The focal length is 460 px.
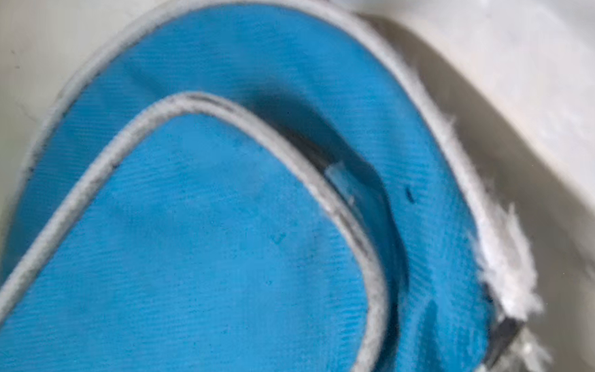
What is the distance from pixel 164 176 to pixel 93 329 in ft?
0.16

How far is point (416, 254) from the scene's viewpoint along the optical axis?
91mm

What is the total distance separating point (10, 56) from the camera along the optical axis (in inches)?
7.88

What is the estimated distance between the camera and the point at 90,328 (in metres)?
0.15

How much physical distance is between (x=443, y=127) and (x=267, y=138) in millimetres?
45

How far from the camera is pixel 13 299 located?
6.88 inches

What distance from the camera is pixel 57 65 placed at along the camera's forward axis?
0.597ft

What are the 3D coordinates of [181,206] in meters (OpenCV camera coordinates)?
(-0.028, 0.006, 0.133)

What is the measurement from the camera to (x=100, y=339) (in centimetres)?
14.7

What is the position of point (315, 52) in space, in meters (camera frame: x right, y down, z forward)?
(0.005, -0.025, 0.103)

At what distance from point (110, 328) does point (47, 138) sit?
2.69 inches

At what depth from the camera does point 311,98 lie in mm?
106

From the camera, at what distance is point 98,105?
0.16 meters

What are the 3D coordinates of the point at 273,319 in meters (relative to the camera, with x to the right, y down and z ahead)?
(-0.005, 0.030, 0.114)

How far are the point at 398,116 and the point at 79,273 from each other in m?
0.11

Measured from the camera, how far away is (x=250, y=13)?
11.6cm

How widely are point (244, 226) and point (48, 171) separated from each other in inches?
3.49
